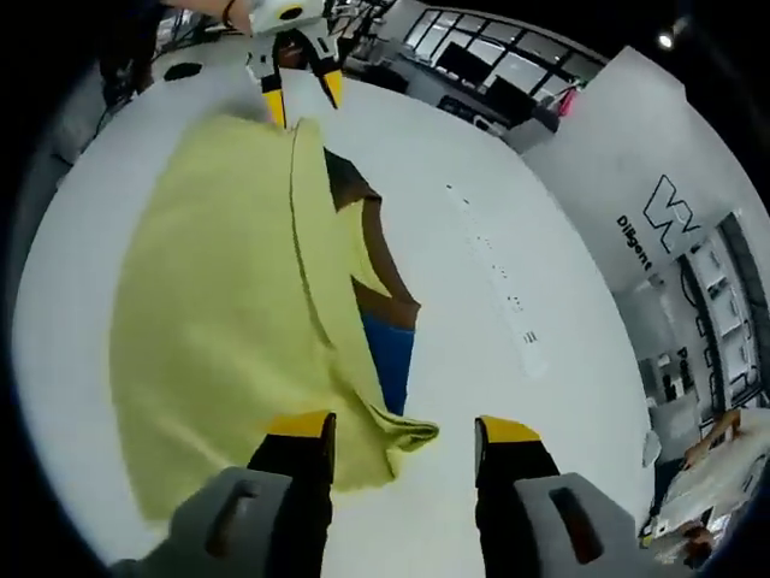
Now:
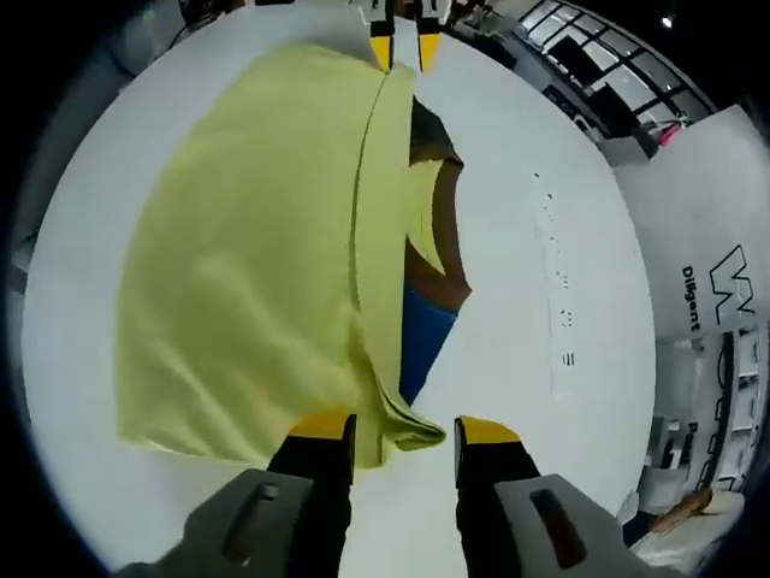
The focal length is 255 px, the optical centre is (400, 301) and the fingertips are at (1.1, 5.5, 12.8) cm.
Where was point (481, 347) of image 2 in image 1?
[446, 351]
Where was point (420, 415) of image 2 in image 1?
[412, 418]
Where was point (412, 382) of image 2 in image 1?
[395, 396]
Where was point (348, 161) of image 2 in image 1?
[283, 219]
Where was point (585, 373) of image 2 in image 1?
[552, 346]
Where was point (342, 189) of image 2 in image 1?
[285, 245]
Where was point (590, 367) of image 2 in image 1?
[555, 339]
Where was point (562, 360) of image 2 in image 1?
[524, 339]
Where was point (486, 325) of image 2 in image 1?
[444, 331]
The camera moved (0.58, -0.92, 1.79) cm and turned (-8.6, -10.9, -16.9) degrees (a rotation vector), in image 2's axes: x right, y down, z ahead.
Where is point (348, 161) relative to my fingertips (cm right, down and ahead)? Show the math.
In image 1: (283, 219)
Lens distortion: too large to triangulate
Depth ≈ 15.9 cm
Right of the camera ≈ -3.7 cm
Down from the camera ≈ -9.9 cm
From the fingertips = (right, down, depth) − fingertips = (-3.7, -9.9, 15.9) − (1.1, 5.5, 12.8) = (-4.8, -15.4, 3.1) cm
Between the fingers? no
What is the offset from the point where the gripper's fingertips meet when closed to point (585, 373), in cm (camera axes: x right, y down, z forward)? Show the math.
In image 1: (552, 346)
Lens distortion: too large to triangulate
Depth ≈ 23.2 cm
Right of the camera ≈ 21.7 cm
Down from the camera ≈ 8.4 cm
From the fingertips = (right, down, depth) − fingertips = (21.7, 8.4, 23.2) − (1.1, 5.5, 12.8) = (20.6, 2.9, 10.4) cm
Between the fingers? no
